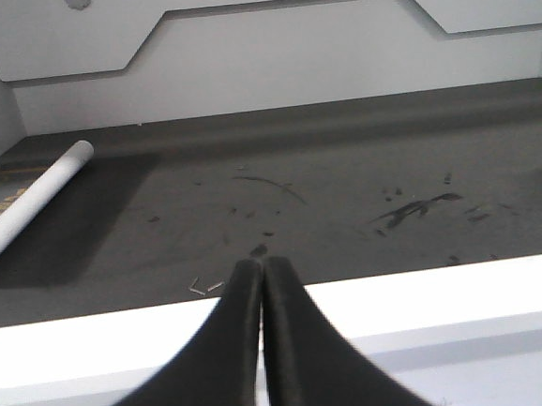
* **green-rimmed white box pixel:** Green-rimmed white box not visible
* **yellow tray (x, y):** Yellow tray not visible
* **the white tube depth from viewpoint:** 0.59 m
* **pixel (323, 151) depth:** 0.77 m
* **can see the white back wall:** Yes
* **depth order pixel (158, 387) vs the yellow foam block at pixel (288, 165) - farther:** Not found
